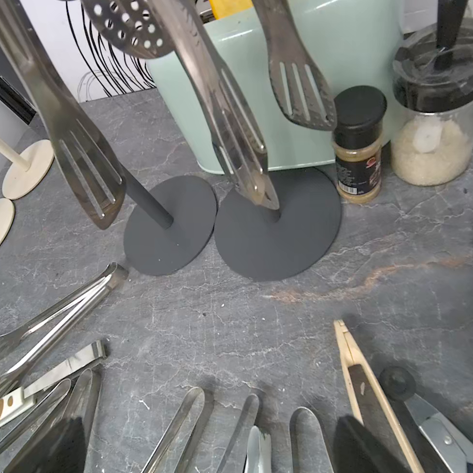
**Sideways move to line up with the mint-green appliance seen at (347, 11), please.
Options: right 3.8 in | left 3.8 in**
right 3.8 in

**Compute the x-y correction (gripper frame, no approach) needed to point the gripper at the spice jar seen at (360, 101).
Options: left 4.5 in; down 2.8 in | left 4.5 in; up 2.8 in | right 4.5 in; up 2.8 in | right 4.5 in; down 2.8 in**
right 4.5 in; up 2.8 in

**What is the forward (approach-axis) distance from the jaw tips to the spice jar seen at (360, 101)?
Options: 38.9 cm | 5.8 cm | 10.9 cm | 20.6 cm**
20.6 cm

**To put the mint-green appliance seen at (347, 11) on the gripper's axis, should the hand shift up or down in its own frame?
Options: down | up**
up

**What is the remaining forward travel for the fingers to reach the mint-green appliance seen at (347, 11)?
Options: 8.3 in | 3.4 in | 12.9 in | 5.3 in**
8.3 in

